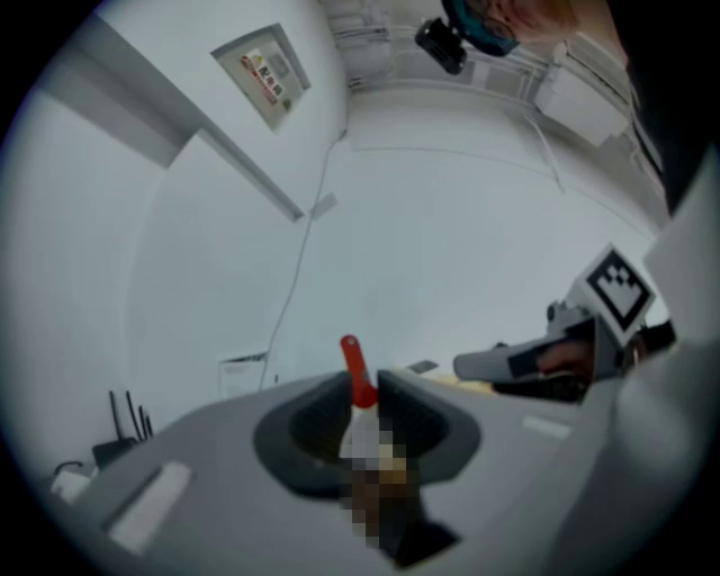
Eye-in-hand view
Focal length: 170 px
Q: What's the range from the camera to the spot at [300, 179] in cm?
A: The camera is 77.9 centimeters from the spot at [300, 179].
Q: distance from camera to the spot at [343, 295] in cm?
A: Close to 88.5 centimeters.
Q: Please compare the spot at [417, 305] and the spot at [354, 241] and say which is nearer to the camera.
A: The spot at [417, 305] is nearer.
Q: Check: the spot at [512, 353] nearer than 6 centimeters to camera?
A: no
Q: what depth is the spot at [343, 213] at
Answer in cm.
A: The depth is 96.7 centimeters.
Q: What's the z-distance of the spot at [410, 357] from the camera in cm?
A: Roughly 76.7 centimeters.
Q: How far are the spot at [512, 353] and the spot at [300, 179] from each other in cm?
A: The distance is about 102.0 centimeters.
